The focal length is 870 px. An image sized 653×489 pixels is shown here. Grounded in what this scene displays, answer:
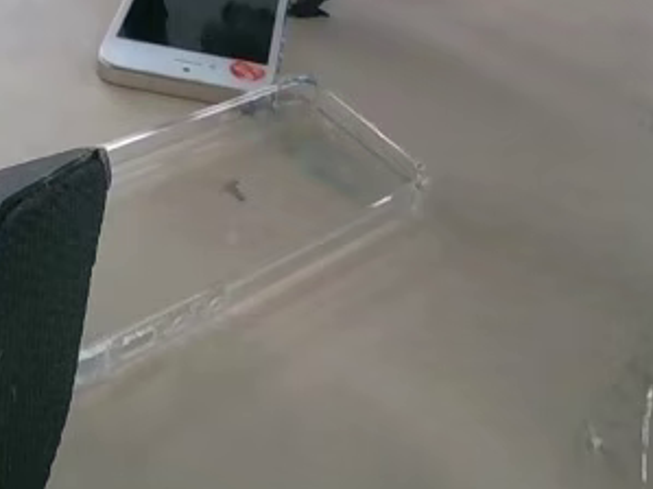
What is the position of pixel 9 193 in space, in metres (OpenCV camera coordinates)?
(-0.028, -0.005, 0.076)

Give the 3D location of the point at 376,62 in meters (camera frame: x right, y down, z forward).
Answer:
(0.017, -0.061, 0.282)

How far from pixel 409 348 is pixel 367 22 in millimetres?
144

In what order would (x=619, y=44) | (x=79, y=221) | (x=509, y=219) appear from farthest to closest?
1. (x=619, y=44)
2. (x=509, y=219)
3. (x=79, y=221)

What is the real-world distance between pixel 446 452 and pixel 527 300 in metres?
0.05

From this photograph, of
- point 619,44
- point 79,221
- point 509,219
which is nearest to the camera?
point 79,221

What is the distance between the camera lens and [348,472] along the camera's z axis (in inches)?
6.72

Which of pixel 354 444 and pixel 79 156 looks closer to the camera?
pixel 79 156

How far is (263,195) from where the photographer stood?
0.22m

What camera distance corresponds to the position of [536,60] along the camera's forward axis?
30.5 cm

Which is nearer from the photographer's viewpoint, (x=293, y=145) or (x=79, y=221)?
(x=79, y=221)

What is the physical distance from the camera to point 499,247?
0.23 m

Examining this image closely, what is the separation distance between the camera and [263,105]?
0.816 feet

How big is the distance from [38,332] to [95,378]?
9.5 cm

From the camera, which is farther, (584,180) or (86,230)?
(584,180)

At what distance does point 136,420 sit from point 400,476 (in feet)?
0.17

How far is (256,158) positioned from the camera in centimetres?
23.1

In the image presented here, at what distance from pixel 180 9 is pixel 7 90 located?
0.221ft

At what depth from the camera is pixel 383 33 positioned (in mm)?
296

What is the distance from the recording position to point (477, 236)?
230mm

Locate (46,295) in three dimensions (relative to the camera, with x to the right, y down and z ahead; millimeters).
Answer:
(-26, 5, 81)

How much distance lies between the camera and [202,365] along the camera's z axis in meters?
0.18

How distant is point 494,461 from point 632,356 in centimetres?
5.1
